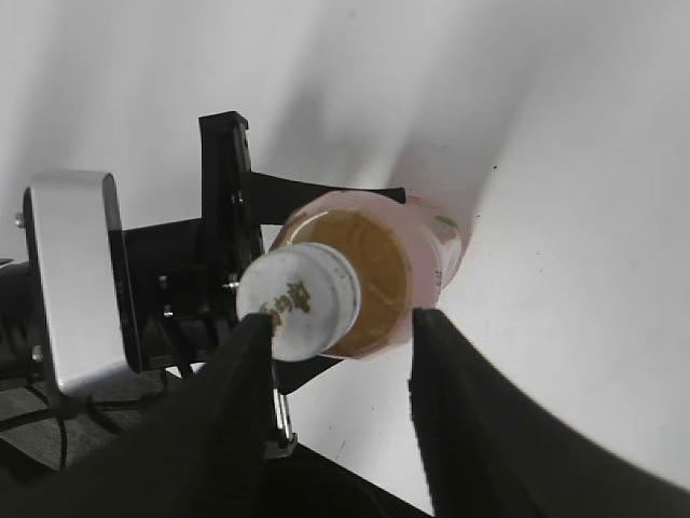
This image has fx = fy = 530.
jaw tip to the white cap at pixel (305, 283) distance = 2 centimetres.
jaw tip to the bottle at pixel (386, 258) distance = 5 centimetres.
